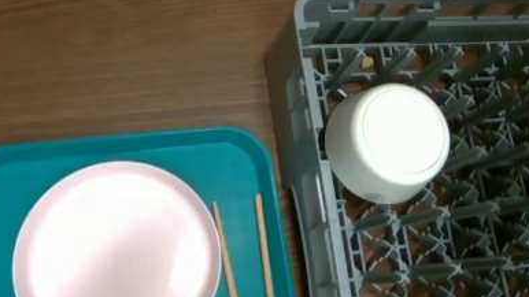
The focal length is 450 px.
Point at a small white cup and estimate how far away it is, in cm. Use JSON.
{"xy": [388, 133], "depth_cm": 40.0}
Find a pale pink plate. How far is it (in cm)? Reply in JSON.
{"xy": [117, 263], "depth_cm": 42.6}
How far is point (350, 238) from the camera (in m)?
0.461
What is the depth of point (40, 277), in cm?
41.1
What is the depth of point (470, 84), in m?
0.527
